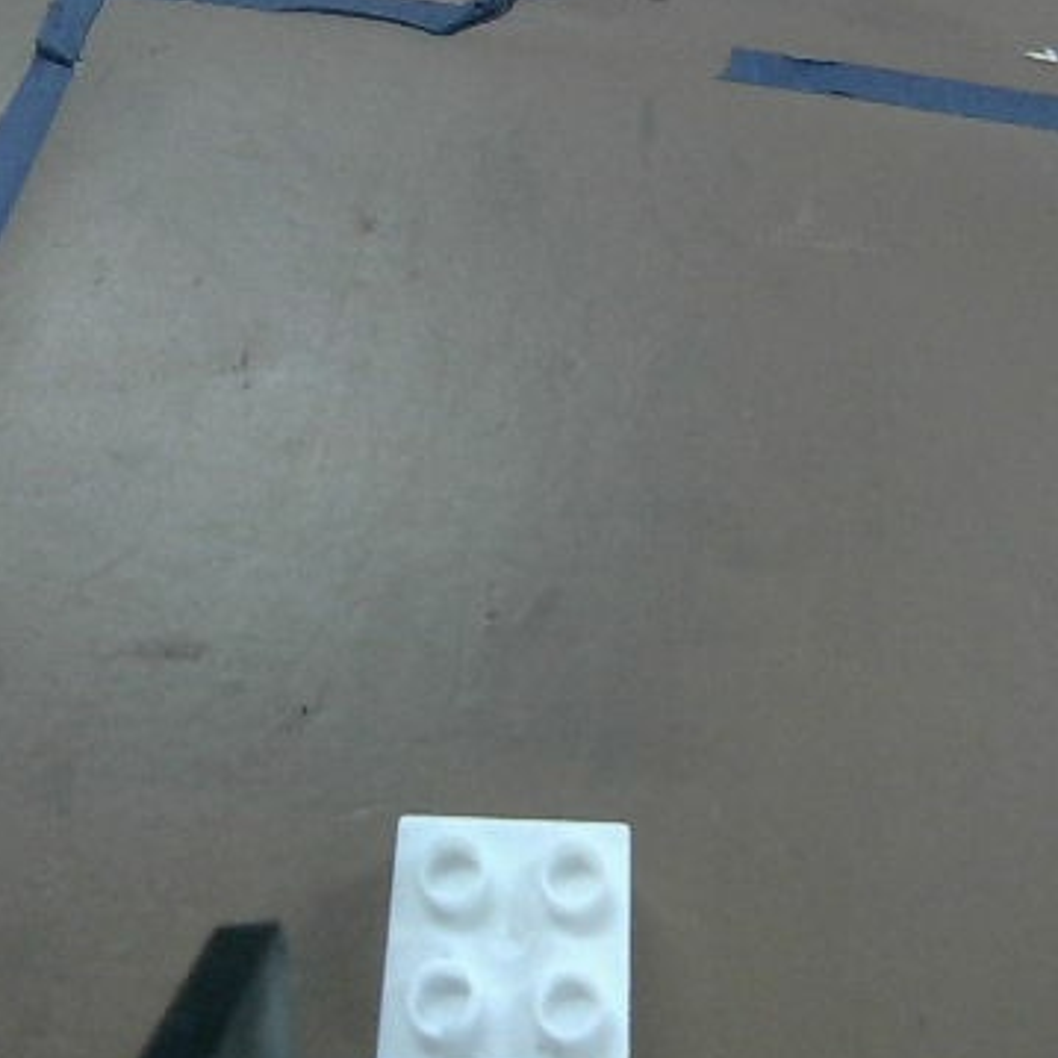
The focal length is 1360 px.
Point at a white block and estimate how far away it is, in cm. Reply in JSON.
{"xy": [508, 932], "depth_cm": 17.8}
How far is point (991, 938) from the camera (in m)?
0.202
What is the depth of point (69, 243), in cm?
25.3
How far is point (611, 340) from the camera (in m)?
0.250
